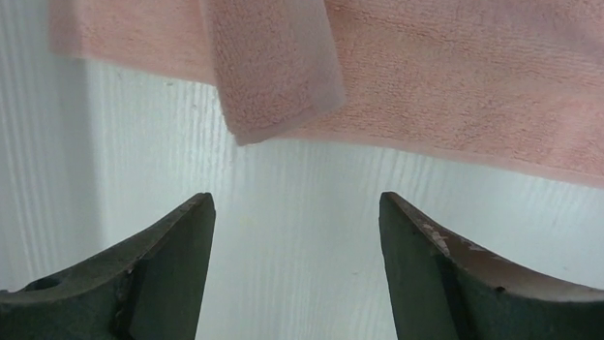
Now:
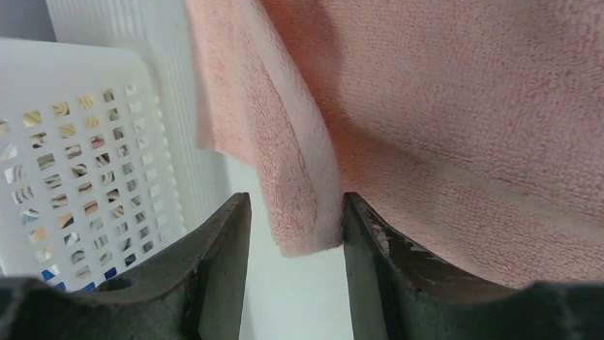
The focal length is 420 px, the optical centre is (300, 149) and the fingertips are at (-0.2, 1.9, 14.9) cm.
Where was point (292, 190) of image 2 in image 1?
[280, 66]
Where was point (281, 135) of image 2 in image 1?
[268, 10]
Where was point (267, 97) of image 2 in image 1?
out of view
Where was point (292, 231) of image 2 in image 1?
[282, 107]
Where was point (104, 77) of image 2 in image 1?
out of view
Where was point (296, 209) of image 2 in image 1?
[285, 84]
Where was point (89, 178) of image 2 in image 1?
out of view
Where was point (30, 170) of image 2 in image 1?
out of view
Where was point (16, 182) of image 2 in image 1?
out of view
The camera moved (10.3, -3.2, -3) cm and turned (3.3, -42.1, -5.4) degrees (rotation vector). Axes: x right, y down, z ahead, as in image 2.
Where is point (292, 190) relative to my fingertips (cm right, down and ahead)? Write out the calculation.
In image 1: (280, 66)
Lens distortion: small
With the camera's turn undone = (280, 66) rotated by (-3.3, 42.1, 5.4) degrees = (653, 87)
Shift in x = 653 - 292 = 361 px
Pixels from centre = 653 - 300 = 353 px
Depth = (focal length × move right - pixels from centre × move ahead) / shift = (420 × 10.3 - 353 × (-3)) / 361 = (4326 - (-1059)) / 361 = 5385 / 361 = 14.9 cm
Right of the camera = (x - centre x) × depth / focal length = (292 - 300) × 14.9 / 420 = -0.3 cm
Down from the camera = (y - centre y) × depth / focal length = (190 - 149) × 14.9 / 420 = 1.5 cm
Offset = (right, down, depth) - fingertips = (-0.3, 1.5, 14.9) - (-0.2, 1.9, 14.9) = (-0.1, -0.4, 0.0) cm
Between the fingers? yes
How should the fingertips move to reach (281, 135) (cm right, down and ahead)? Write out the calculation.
In image 1: (268, 10)
Lens distortion: small
With the camera's turn undone = (268, 10) rotated by (-3.3, 42.1, 5.4) degrees = (640, 18)
Shift in x = 640 - 281 = 359 px
Pixels from centre = 640 - 300 = 340 px
Depth = (focal length × move right - pixels from centre × move ahead) / shift = (420 × 10.3 - 340 × (-3)) / 359 = (4326 - (-1020)) / 359 = 5346 / 359 = 14.9 cm
Right of the camera = (x - centre x) × depth / focal length = (281 - 300) × 14.9 / 420 = -0.7 cm
Down from the camera = (y - centre y) × depth / focal length = (135 - 149) × 14.9 / 420 = -0.5 cm
Offset = (right, down, depth) - fingertips = (-0.7, -0.5, 14.9) - (-0.2, 1.9, 14.9) = (-0.5, -2.4, 0.0) cm
Between the fingers? no
